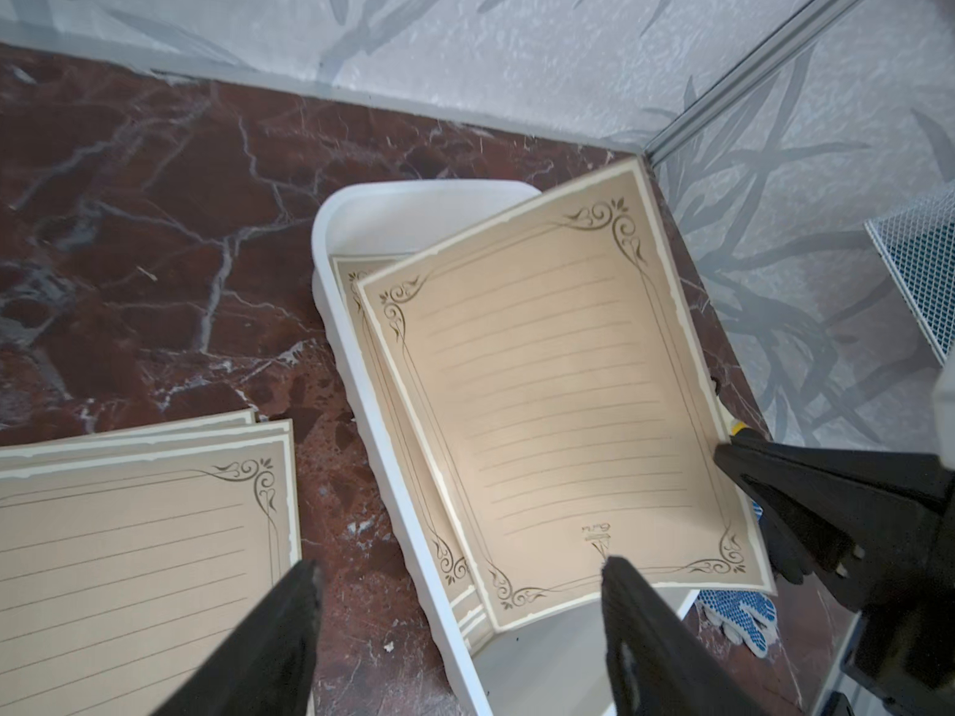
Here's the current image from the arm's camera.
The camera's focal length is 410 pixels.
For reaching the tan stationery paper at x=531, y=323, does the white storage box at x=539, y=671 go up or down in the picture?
up

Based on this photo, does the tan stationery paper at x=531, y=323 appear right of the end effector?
Yes

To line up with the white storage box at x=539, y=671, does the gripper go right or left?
right

